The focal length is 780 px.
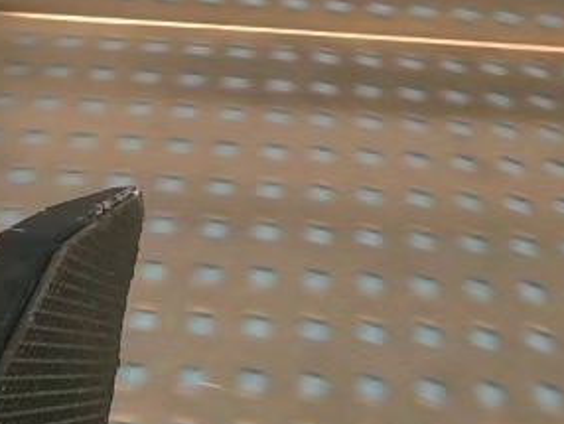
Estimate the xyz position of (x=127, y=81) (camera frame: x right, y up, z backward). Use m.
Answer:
(-0.053, 0.044, -0.264)

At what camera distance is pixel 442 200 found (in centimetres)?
25.3

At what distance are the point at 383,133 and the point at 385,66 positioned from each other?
1.08 inches

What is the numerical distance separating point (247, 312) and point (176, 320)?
0.02m

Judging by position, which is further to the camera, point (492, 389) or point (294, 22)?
point (294, 22)

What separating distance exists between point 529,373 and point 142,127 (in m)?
0.14

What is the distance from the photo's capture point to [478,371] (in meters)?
0.22

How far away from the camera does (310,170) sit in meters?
0.26

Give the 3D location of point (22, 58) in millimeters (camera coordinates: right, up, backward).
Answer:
(-89, 53, -265)

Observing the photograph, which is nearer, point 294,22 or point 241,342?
point 241,342

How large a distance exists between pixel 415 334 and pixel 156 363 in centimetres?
7.2

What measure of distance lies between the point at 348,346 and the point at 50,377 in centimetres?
15.4

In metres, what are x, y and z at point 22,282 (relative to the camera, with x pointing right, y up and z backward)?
(-0.024, -0.006, -0.074)

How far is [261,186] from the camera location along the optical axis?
0.825 ft

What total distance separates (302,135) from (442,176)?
0.05 metres

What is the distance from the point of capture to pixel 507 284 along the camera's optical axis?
0.774ft

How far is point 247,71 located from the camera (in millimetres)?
270

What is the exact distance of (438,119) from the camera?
26.6 cm

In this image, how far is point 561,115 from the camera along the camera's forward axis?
26.8 centimetres

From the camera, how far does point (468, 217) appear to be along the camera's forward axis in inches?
9.81
